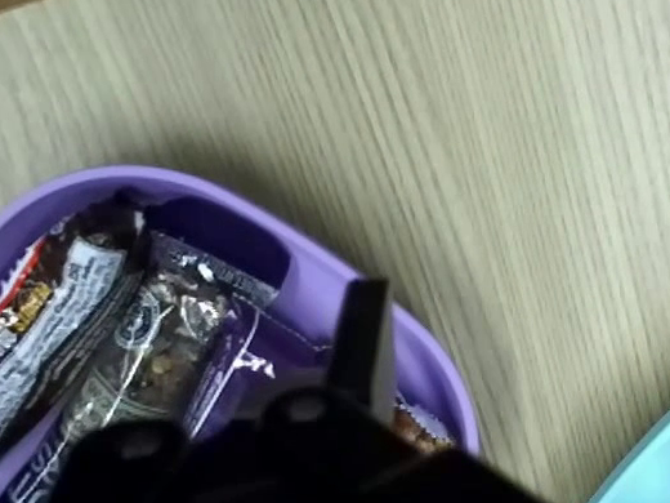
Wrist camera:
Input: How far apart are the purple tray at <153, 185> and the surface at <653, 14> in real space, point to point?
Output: I get 6.8 inches.
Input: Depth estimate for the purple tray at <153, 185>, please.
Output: The depth is 12.3 inches.
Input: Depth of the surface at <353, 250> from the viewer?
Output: 13.0 inches.
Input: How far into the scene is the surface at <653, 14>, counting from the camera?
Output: Its depth is about 11.7 inches.
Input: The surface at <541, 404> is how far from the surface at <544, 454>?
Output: Around 0.8 inches.
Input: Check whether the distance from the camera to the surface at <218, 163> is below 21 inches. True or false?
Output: True.
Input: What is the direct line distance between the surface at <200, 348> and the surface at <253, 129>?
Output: ~2.9 inches
